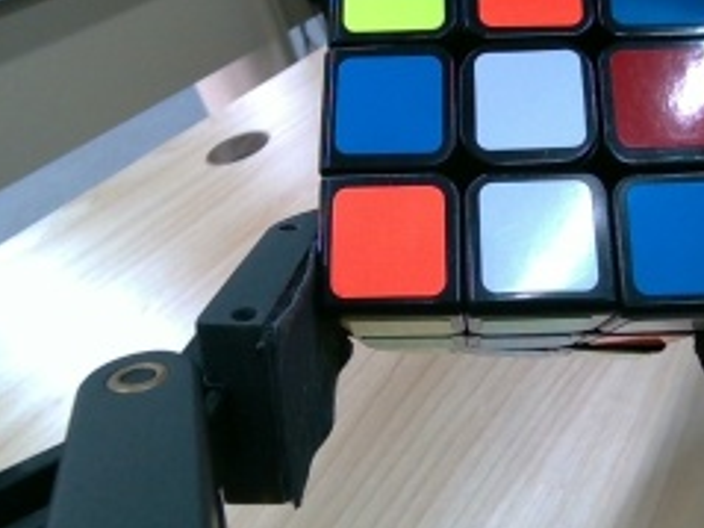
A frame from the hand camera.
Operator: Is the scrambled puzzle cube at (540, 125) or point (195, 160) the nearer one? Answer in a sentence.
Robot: In the comparison between the scrambled puzzle cube at (540, 125) and point (195, 160), the closer to the camera is the scrambled puzzle cube at (540, 125).
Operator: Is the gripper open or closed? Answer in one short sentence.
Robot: The gripper is open wide, with its fingers apart around the cube.
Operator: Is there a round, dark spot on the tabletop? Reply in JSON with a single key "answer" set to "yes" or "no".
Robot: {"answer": "yes"}
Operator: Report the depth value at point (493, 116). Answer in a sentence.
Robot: The distance from the camera to point (493, 116) comes out to 8.8 centimetres.
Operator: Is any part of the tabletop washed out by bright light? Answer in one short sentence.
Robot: Yes, the left side of the tabletop is washed out by a bright glare.
